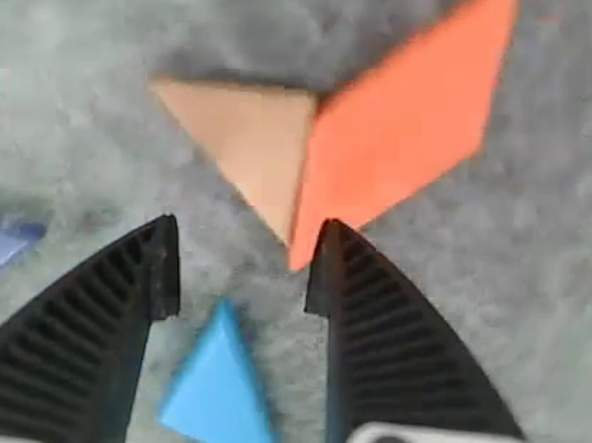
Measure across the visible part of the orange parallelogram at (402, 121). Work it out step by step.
True size ≈ 2.8 cm
Endpoints: (365, 71), (441, 174)
Size in pixels = √((441 - 365)² + (174 - 71)²) = 128 px
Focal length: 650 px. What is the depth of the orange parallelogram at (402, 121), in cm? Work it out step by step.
Distance from the camera = focal length · true size / size in pixels = 650 · 2.8 / 128 = 14.2 cm
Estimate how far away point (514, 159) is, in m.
0.140
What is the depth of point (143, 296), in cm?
10.9
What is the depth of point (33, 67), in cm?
14.6
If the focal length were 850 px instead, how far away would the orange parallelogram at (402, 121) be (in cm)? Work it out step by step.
Distance from the camera = focal length · true size / size in pixels = 850 · 2.8 / 128 = 18.6 cm
